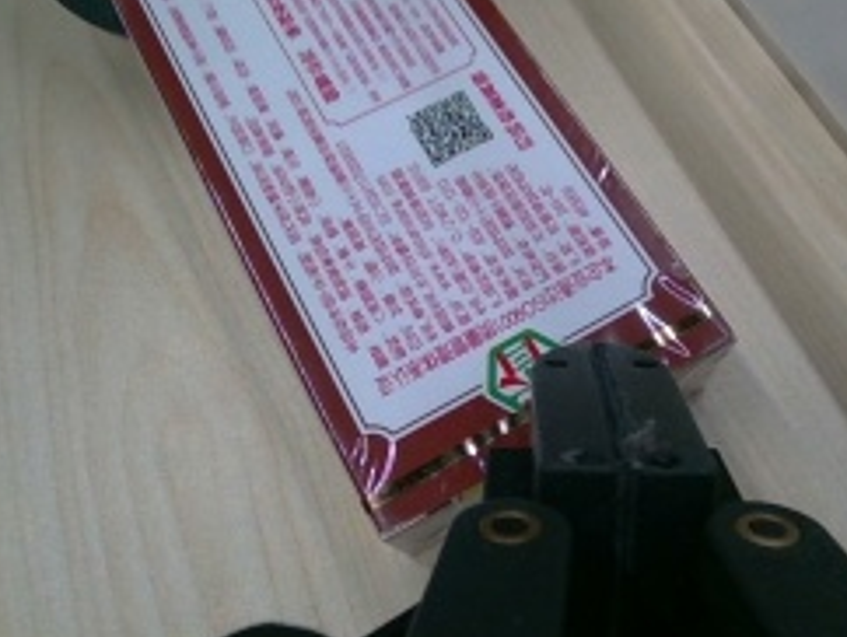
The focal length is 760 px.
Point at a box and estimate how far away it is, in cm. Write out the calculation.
Position in the image: (449, 239)
Endpoints: (247, 260), (548, 81)
Size in pixels = √((548 - 247)² + (260 - 81)²) = 350 px
Actual size ≈ 5.8 cm
Depth = focal length · actual size / size in pixels = 760 · 5.8 / 350 = 12.6 cm
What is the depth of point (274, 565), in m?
0.125
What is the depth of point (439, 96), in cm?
13.0
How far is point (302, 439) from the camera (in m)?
0.133
